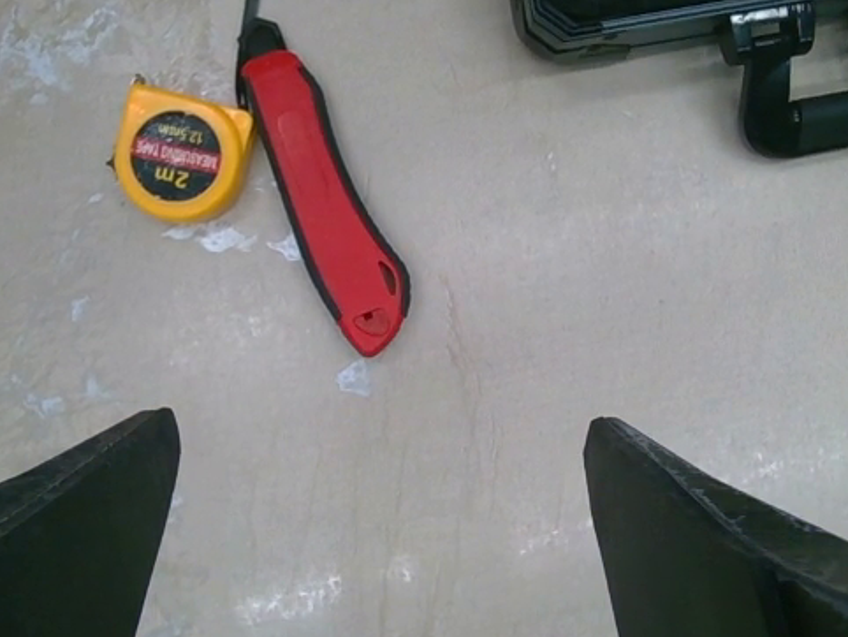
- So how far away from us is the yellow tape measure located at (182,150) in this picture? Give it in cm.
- roughly 33.5 centimetres
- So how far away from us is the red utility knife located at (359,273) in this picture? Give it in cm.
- roughly 33.7 centimetres
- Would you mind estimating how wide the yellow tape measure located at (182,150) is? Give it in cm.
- roughly 5.8 centimetres
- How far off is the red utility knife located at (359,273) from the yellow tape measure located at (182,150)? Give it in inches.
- roughly 3.8 inches
